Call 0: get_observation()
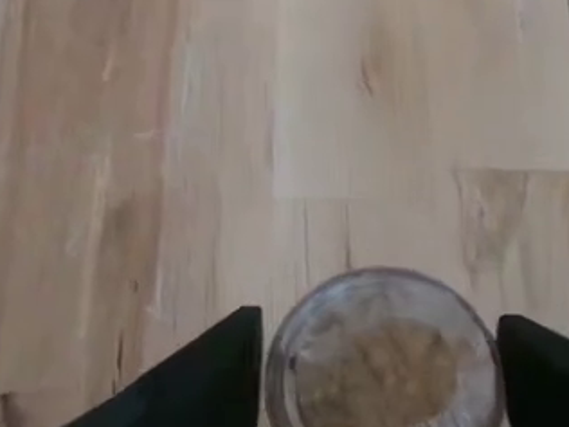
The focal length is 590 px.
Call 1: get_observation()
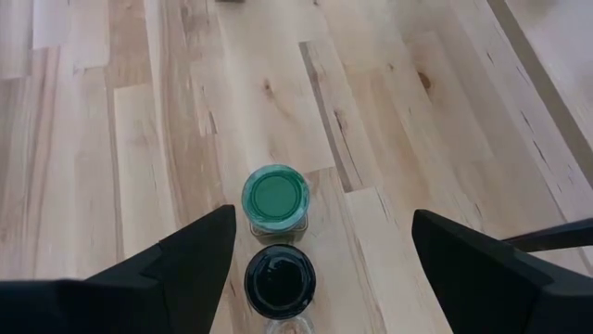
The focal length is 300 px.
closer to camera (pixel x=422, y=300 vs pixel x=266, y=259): Pixel x=266, y=259.
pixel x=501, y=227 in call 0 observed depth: 6.1 in.
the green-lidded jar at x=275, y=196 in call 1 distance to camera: 7.8 in.
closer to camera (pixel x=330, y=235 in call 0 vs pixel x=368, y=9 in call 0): Pixel x=330, y=235 in call 0.
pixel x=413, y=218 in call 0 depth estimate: 6.1 in.
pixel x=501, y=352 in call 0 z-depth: 3.9 in.
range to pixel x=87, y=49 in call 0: 6.9 in.
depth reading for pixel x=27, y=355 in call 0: 5.8 in.
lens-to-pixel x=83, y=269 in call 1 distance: 10.9 in.
